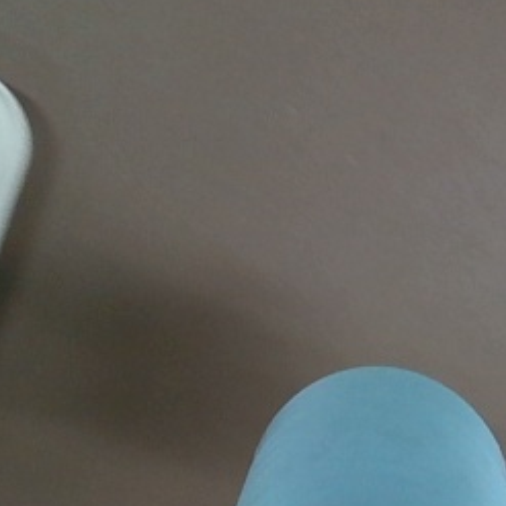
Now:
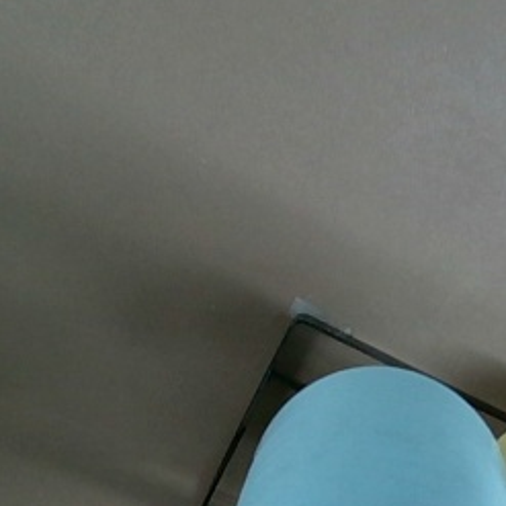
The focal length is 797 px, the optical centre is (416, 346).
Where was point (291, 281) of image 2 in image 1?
hidden
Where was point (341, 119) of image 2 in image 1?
[484, 304]
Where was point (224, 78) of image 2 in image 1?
[400, 280]
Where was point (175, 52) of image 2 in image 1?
[365, 263]
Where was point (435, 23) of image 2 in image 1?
out of view
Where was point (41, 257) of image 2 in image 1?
[264, 415]
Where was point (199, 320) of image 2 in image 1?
hidden
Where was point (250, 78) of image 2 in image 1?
[419, 279]
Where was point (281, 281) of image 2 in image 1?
hidden
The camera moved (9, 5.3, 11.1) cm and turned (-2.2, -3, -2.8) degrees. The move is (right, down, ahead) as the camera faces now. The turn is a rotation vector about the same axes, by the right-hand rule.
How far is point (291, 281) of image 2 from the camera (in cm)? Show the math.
Same point in image 1: hidden, so can't triangulate
Depth by eye ≈ 32.8 cm
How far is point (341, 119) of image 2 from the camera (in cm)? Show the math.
Same point in image 1: (484, 304)
Lens distortion: small
Without the rotation = (484, 304) rotated by (2.2, 3, 2.8) degrees = (529, 277)
Parallax in x = 529 - 341 = 188 px
Pixels from centre = 529 - 416 = 113 px
Depth = (focal length * move right - pixels from centre * move ahead) / parallax = (797 * 9 - 113 * 11.1) / 188 = (7173 - 1254.3) / 188 = 5918.7 / 188 = 31.5 cm
